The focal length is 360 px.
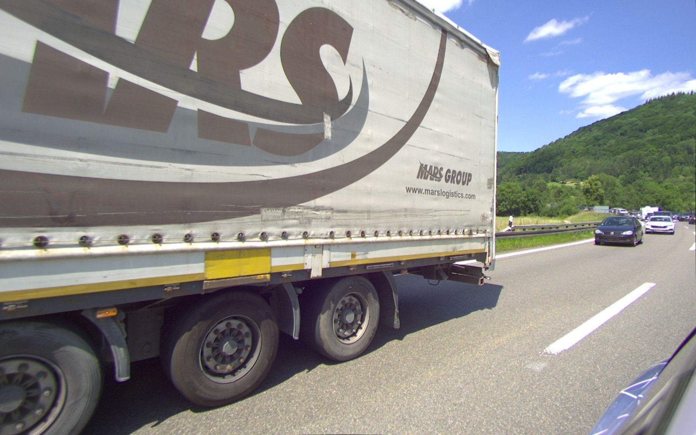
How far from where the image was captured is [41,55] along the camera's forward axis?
2005 mm

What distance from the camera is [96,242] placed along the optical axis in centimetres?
221

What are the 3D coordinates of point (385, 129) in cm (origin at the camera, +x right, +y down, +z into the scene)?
(45, -88, 391)

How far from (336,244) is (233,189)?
115 cm

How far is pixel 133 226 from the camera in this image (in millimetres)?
2324

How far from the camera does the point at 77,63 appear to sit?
2121 mm

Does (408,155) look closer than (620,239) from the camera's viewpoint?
Yes

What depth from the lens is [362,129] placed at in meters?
3.67

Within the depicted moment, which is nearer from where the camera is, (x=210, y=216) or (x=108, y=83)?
(x=108, y=83)

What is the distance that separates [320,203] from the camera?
3346 millimetres

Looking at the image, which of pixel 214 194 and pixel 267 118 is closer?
pixel 214 194

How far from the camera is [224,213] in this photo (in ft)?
8.98

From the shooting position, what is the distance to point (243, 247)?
2831mm

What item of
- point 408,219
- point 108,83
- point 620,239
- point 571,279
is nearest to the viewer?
point 108,83

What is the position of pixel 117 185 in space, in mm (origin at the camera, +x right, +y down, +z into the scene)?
(-1420, -170, 2268)

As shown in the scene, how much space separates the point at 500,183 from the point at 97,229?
211 inches

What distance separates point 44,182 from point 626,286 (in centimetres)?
939

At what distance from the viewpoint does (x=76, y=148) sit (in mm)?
2129

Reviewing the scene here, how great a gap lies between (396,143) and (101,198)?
2.85 meters

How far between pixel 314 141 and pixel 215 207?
1.07 metres

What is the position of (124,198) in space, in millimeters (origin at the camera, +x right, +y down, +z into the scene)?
(-1390, -90, 2289)

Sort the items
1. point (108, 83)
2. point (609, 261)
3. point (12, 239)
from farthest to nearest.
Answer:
point (609, 261) > point (108, 83) > point (12, 239)

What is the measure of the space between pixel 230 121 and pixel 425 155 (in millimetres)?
2460
